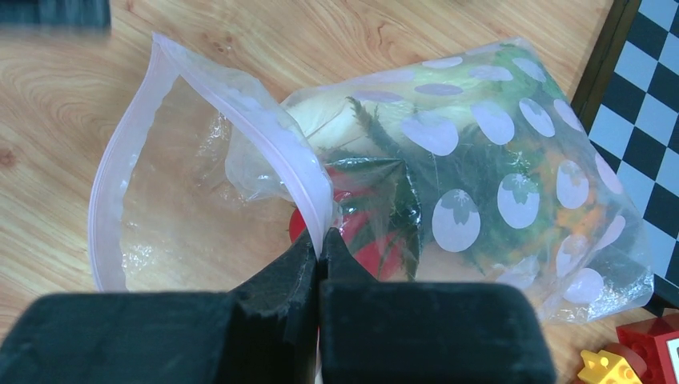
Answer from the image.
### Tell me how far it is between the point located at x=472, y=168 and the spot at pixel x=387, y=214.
In the real scene, the point located at x=472, y=168 and the spot at pixel x=387, y=214 are separated by 4.5 cm, point to point.

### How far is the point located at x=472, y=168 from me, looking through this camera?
The distance between the lens and the point located at x=472, y=168 is 15.5 cm.

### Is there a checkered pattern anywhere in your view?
Yes, on the right.

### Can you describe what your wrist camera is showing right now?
My dark gripper is at a clear plastic bag with pale oval spots and colorful items inside, lying on a wood-grain surface beside a black-and-white checkered board and some red and yellow toy blocks.

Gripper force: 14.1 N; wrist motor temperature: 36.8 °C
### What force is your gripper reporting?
My gripper is reporting a force of 14.1 N.

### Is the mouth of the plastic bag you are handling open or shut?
The mouth of the bag is open.

